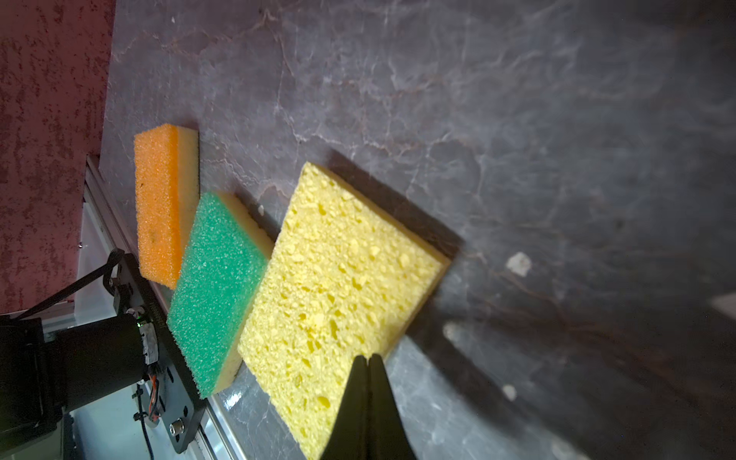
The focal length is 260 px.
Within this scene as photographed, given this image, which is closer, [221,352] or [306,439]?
[306,439]

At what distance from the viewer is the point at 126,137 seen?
0.966ft

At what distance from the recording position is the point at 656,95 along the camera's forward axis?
7.0 cm

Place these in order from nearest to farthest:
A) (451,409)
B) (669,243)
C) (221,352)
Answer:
(669,243) → (451,409) → (221,352)

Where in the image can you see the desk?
[517, 119]

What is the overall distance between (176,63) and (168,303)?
204mm

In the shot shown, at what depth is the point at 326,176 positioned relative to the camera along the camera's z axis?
114mm

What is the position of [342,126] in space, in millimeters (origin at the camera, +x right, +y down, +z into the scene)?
(-10, -45, 128)

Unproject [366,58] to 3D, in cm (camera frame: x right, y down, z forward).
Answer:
(0.2, -7.1, 11.8)

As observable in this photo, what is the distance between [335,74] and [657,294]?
5.57 inches

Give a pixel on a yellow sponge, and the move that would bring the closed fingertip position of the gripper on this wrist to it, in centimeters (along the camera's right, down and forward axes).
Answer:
(338, 279), offset (-0.9, -2.8, 1.6)

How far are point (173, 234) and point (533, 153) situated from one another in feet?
0.753

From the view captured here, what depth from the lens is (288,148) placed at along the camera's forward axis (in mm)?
150

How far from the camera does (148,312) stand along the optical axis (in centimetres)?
25.4

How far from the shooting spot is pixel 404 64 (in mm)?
109

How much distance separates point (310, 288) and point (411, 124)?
3.20 inches

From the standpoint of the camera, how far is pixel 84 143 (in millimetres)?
383

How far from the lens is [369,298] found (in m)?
0.103

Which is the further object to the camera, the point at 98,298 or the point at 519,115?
the point at 98,298
